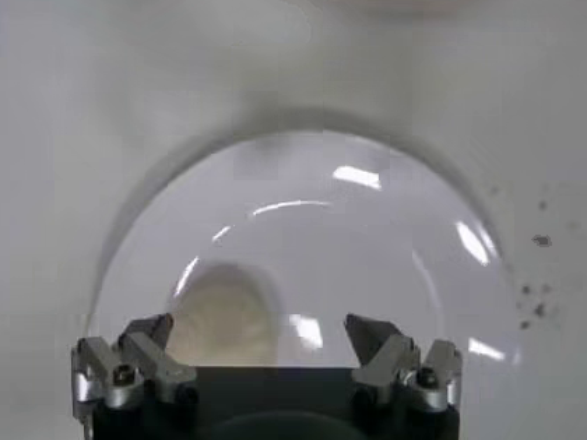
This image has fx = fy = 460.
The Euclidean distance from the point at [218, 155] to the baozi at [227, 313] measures 11.8 centimetres.
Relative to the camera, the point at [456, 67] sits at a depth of 38.4 centimetres.
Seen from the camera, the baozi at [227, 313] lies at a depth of 34.2 centimetres.
